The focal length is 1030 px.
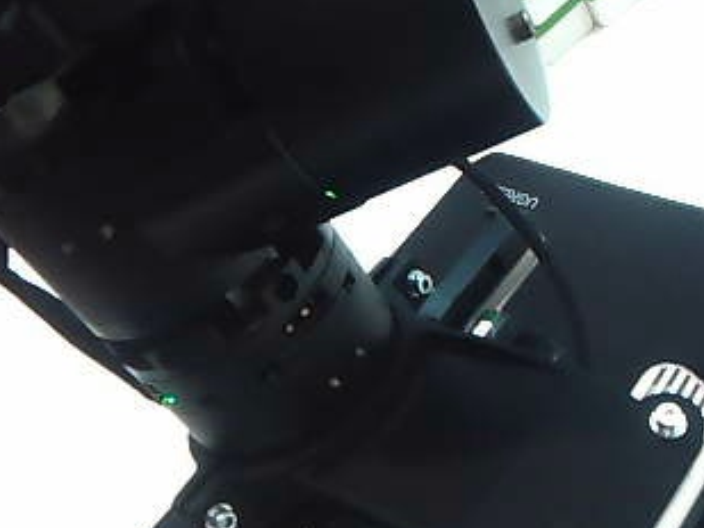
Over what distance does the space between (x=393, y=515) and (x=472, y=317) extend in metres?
0.081

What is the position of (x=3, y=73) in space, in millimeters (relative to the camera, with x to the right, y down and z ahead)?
(-57, -31, 185)

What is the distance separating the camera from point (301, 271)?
22.4 cm

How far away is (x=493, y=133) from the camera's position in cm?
18.6

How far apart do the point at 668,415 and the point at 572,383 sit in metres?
0.022

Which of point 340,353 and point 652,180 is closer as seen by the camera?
point 340,353

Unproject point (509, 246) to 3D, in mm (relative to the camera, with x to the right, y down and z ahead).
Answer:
(45, -5, 295)

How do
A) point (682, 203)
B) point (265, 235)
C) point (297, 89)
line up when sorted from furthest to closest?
point (682, 203) → point (265, 235) → point (297, 89)

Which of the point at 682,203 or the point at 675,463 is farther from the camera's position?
the point at 682,203

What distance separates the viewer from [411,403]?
228mm

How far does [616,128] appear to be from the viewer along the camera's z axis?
18.46 inches

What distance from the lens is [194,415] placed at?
0.236 metres

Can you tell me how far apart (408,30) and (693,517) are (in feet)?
0.338

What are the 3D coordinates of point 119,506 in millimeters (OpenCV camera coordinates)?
(-105, 111, 483)

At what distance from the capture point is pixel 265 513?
24.0cm

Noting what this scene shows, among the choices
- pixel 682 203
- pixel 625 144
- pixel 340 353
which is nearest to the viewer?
pixel 340 353

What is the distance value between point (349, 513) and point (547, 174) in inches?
10.96

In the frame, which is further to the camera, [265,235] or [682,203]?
[682,203]

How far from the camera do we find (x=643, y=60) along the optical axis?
49.2 centimetres

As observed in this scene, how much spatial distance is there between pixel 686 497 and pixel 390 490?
6.2cm

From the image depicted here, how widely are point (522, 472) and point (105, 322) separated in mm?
91

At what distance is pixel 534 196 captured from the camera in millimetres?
461

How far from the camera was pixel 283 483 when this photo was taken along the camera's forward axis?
23.6cm
